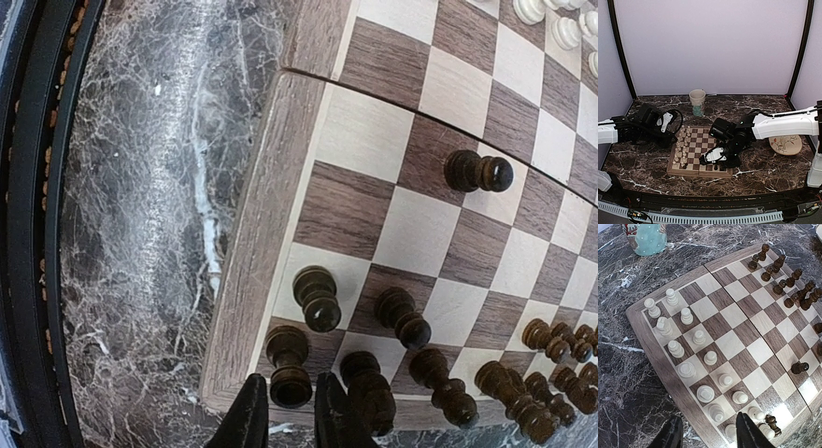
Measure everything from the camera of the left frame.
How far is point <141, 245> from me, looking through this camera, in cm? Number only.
13.4
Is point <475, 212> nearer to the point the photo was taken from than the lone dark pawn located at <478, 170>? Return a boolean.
false
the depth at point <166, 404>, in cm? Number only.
15.2
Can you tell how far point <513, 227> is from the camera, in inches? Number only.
4.6
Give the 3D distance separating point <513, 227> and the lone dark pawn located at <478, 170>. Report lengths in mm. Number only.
49
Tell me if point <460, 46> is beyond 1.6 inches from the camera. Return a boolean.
true
